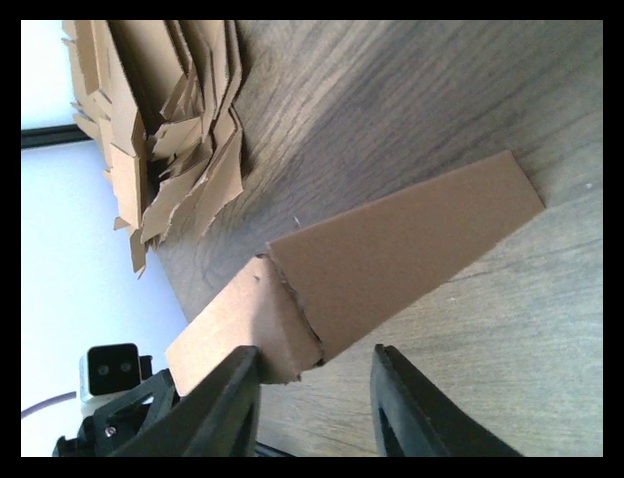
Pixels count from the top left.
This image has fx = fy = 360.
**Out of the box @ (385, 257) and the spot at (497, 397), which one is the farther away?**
The spot at (497, 397).

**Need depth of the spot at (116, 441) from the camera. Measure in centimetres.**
~24.9 cm.

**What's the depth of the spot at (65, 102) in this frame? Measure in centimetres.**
~70.6 cm.

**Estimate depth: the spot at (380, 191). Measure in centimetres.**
~22.1 cm.

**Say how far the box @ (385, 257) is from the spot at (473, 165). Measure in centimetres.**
~6.6 cm.

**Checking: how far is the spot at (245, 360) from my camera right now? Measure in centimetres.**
~8.4 cm.

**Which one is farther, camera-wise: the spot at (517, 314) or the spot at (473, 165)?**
The spot at (517, 314).

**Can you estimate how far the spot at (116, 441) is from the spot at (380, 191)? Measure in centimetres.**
~25.2 cm.

